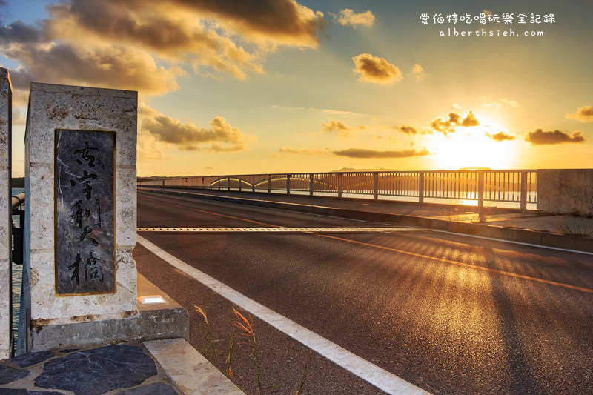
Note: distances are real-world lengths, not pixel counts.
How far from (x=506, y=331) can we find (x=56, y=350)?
3.95 m

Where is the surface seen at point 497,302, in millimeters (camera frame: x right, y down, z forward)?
(2396, 1253, 5410)

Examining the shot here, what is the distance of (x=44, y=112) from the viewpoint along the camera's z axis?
336 cm

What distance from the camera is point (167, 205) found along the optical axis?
2312cm

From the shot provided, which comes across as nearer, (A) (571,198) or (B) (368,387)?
(B) (368,387)

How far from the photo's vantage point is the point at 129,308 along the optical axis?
142 inches

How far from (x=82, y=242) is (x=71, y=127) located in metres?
0.88

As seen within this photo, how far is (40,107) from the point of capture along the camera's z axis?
11.0ft

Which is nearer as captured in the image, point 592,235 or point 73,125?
point 73,125

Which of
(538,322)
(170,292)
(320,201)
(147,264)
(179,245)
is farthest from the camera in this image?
(320,201)

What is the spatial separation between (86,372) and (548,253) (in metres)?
8.87

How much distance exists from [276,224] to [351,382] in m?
10.5

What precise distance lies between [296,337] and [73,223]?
2129mm

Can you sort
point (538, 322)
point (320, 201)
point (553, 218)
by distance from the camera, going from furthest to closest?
point (320, 201) → point (553, 218) → point (538, 322)

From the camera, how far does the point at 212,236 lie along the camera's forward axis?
1097 centimetres

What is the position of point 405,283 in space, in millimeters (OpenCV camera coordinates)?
(1499, 1187, 6273)

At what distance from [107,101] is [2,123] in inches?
28.6

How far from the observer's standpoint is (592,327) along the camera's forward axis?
4590 millimetres

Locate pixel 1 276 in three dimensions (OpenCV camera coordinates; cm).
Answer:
(-214, 58, 330)

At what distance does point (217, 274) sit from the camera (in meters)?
6.82

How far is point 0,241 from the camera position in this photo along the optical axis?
129 inches

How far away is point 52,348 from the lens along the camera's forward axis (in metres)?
3.38

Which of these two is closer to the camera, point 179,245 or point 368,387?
point 368,387
